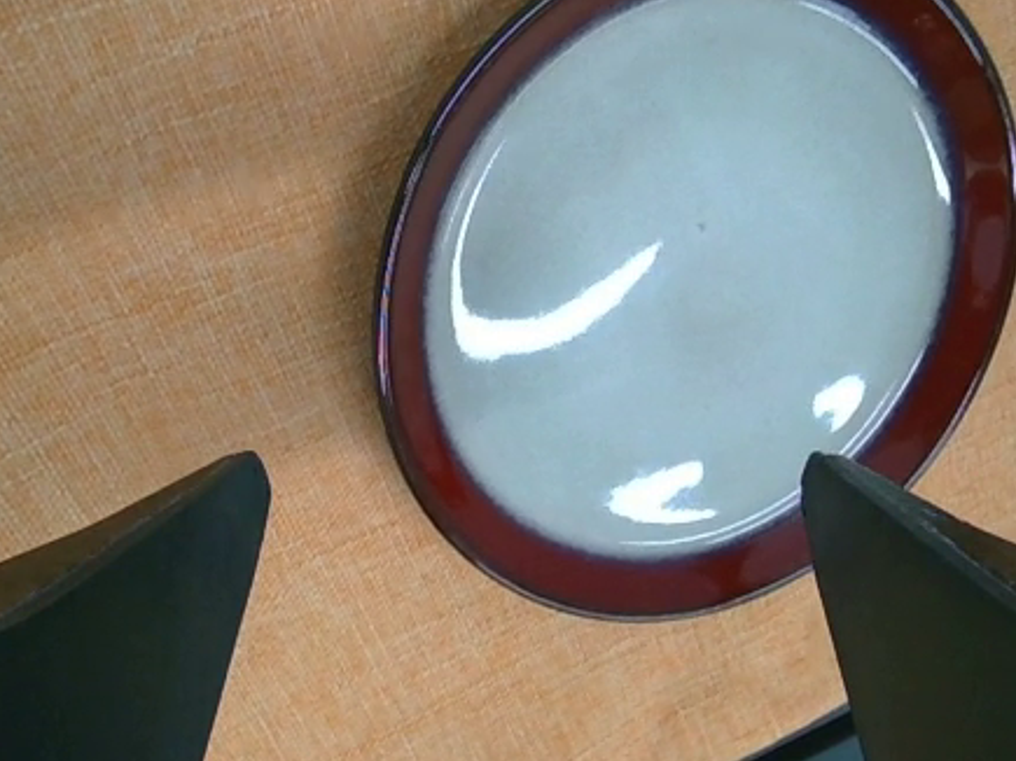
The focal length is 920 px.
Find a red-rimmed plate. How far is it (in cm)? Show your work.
Position in the image: (708, 220)
Endpoints: (418, 496), (970, 31)
Size in pixels = √((970 − 418)² + (496 − 31)²) = 722 px
Real size ≈ 19.5 cm
Distance from the camera = focal length × real size / size in pixels = 920 × 19.5 / 722 = 24.8 cm
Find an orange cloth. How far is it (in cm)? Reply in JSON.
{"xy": [127, 50], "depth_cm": 19.6}
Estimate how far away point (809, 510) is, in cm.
14.9
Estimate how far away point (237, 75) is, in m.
0.21
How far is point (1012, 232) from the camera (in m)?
0.28
